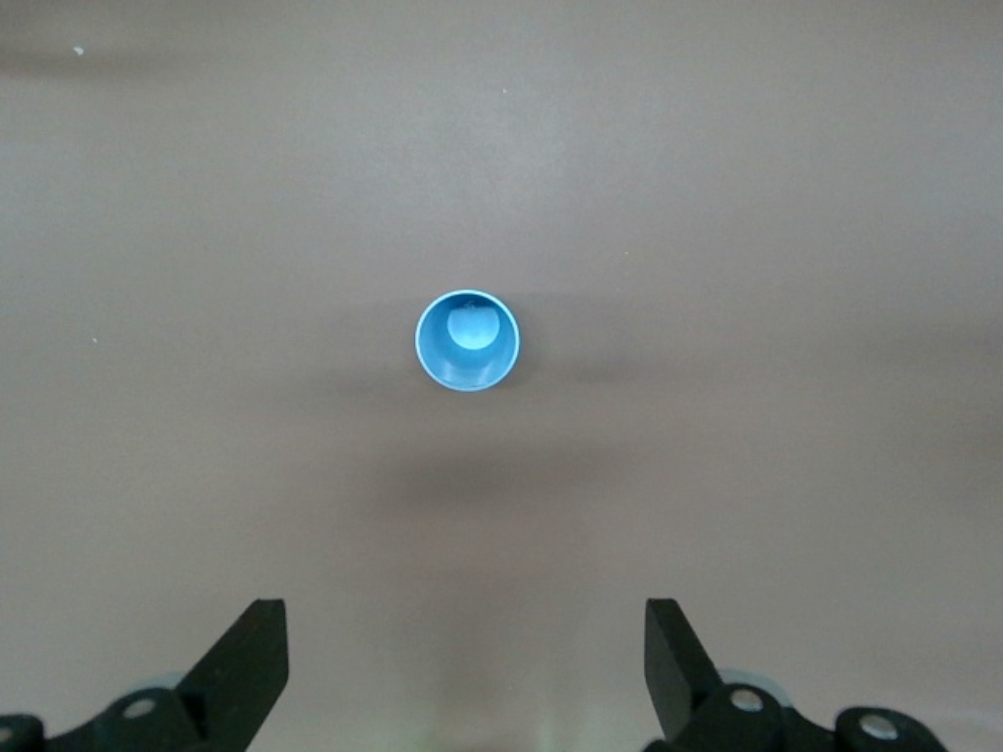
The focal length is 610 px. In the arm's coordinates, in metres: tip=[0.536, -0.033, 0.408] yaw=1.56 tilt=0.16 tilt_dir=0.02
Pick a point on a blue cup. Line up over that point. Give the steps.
Blue cup: pixel (467, 329)
Where the gripper would land: (491, 340)
Gap right in the image ≈ -0.022 m
Gap up in the image ≈ 0.010 m
Image right, in the arm's axes = (cos(yaw), sin(yaw)) = (cos(1.56), sin(1.56)) = (0.011, 1.000)
Image up, in the arm's axes = (-sin(yaw), cos(yaw)) = (-1.000, 0.011)
Move = gap right × image right + gap up × image up = -0.022 × (0.011, 1.000) + 0.010 × (-1.000, 0.011) = (-0.010, -0.022) m
Target = tip + move = (0.536, -0.033) + (-0.010, -0.022) = (0.526, -0.055) m
Length of the move = √((-0.010)² + (-0.022)²) = 0.024 m
Lined up before moving (within 0.02 m)? 0.024 ≥ 0.02, so no
